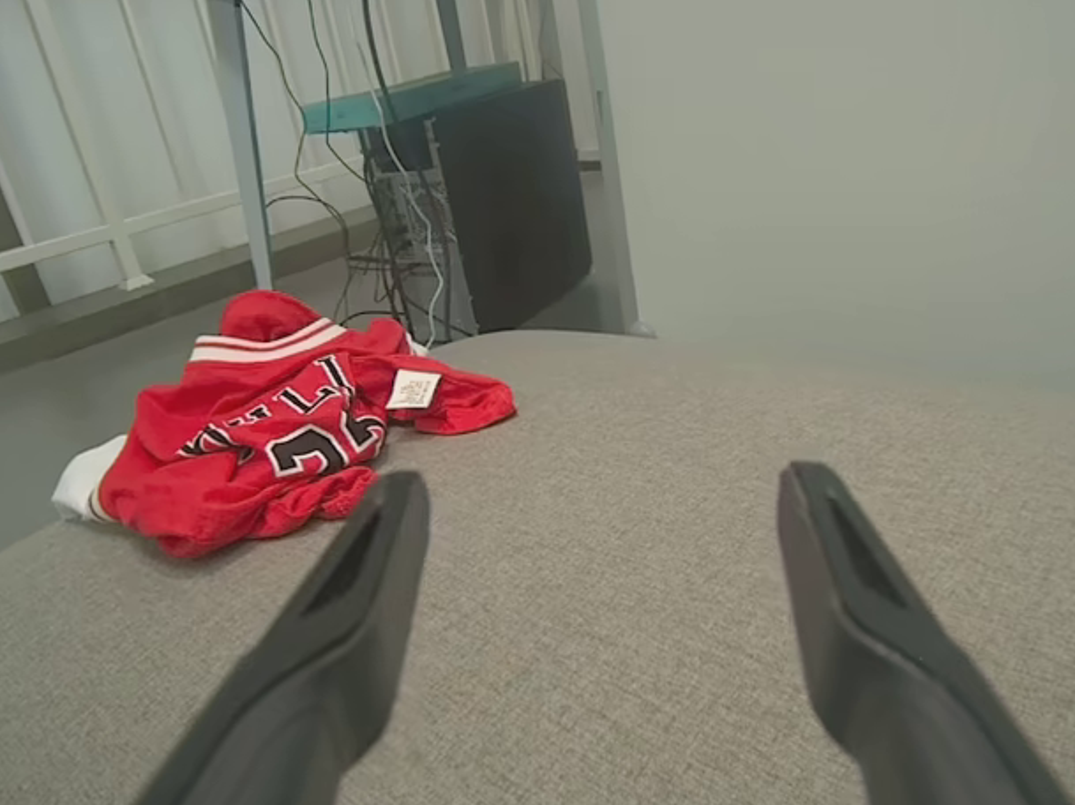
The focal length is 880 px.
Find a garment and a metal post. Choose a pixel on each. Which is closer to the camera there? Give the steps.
Garment: pixel (244, 454), depth ≈ 45.1 cm
Metal post: pixel (78, 122), depth ≈ 216.4 cm
Comparison: 45.1 < 216.4
Answer: garment
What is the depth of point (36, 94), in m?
2.158
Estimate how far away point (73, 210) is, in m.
2.280
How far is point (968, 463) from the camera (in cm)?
38.8
